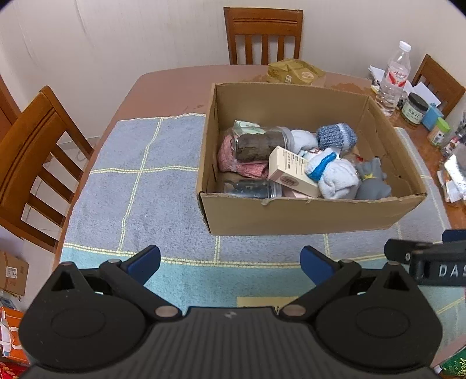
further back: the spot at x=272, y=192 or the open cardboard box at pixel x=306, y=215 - the spot at x=272, y=192
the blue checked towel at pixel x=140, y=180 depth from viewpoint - 34.0 cm
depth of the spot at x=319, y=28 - 78.9 cm
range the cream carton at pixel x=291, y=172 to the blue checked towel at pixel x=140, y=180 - 24.1 cm
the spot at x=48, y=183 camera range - 44.3 cm
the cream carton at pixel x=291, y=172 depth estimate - 25.2 cm
